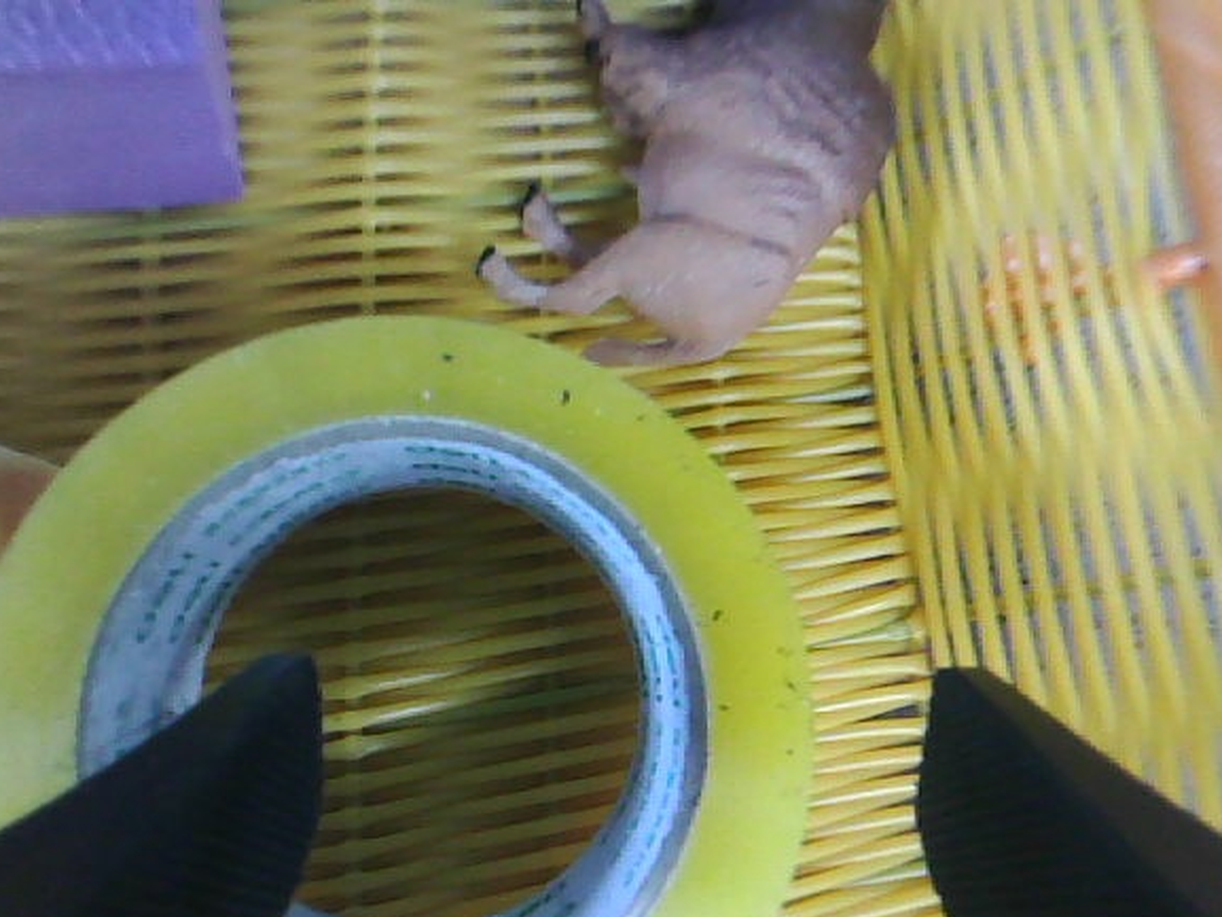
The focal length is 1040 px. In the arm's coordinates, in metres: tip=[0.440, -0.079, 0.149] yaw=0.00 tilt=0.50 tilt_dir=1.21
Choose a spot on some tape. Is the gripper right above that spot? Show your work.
Tape: pixel (390, 668)
Spot straight below the gripper: (571, 705)
Error right in the picture ≈ -0.032 m
Error up in the picture ≈ 0.007 m
Picture right, in the arm's axes = (cos(yaw), sin(yaw)) = (cos(0.00), sin(0.00)) = (1.000, 0.000)
Picture up, in the arm's axes = (-sin(yaw), cos(yaw)) = (0.000, 1.000)
Move = error right × picture right + error up × picture up = -0.032 × (1.000, 0.000) + 0.007 × (0.000, 1.000) = (-0.032, 0.007) m
Goal = tip + move = (0.440, -0.079) + (-0.032, 0.007) = (0.408, -0.072) m
Distance to move = √((-0.032)² + 0.007²) = 0.033 m
Lined up (within 0.02 m)? 0.033 ≥ 0.02, so no
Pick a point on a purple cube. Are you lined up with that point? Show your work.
Purple cube: pixel (90, 96)
Spot straight below the gripper: (571, 705)
Error right in the picture ≈ -0.070 m
Error up in the picture ≈ 0.089 m
Picture right, in the arm's axes = (cos(yaw), sin(yaw)) = (cos(0.00), sin(0.00)) = (1.000, 0.000)
Picture up, in the arm's axes = (-sin(yaw), cos(yaw)) = (0.000, 1.000)
Move = error right × picture right + error up × picture up = -0.070 × (1.000, 0.000) + 0.089 × (0.000, 1.000) = (-0.070, 0.089) m
Goal = tip + move = (0.440, -0.079) + (-0.070, 0.089) = (0.370, 0.010) m
Distance to move = √((-0.070)² + 0.089²) = 0.113 m
Lined up (within 0.02 m)? 0.113 ≥ 0.02, so no
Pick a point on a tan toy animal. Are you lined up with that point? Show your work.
Tan toy animal: pixel (729, 159)
Spot straight below the gripper: (571, 705)
Error right in the picture ≈ 0.027 m
Error up in the picture ≈ 0.095 m
Picture right, in the arm's axes = (cos(yaw), sin(yaw)) = (cos(0.00), sin(0.00)) = (1.000, 0.000)
Picture up, in the arm's axes = (-sin(yaw), cos(yaw)) = (0.000, 1.000)
Move = error right × picture right + error up × picture up = 0.027 × (1.000, 0.000) + 0.095 × (0.000, 1.000) = (0.027, 0.095) m
Goal = tip + move = (0.440, -0.079) + (0.027, 0.095) = (0.467, 0.016) m
Distance to move = √(0.027² + 0.095²) = 0.099 m
Lined up (within 0.02 m)? 0.099 ≥ 0.02, so no
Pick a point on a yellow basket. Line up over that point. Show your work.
Yellow basket: pixel (1015, 445)
Spot straight below the gripper: (571, 705)
Error right in the picture ≈ 0.079 m
Error up in the picture ≈ 0.045 m
Picture right, in the arm's axes = (cos(yaw), sin(yaw)) = (cos(0.00), sin(0.00)) = (1.000, 0.000)
Picture up, in the arm's axes = (-sin(yaw), cos(yaw)) = (0.000, 1.000)
Move = error right × picture right + error up × picture up = 0.079 × (1.000, 0.000) + 0.045 × (0.000, 1.000) = (0.079, 0.045) m
Goal = tip + move = (0.440, -0.079) + (0.079, 0.045) = (0.519, -0.034) m
Distance to move = √(0.079² + 0.045²) = 0.091 m
Lined up already (within 0.02 m)? 0.091 ≥ 0.02, so no
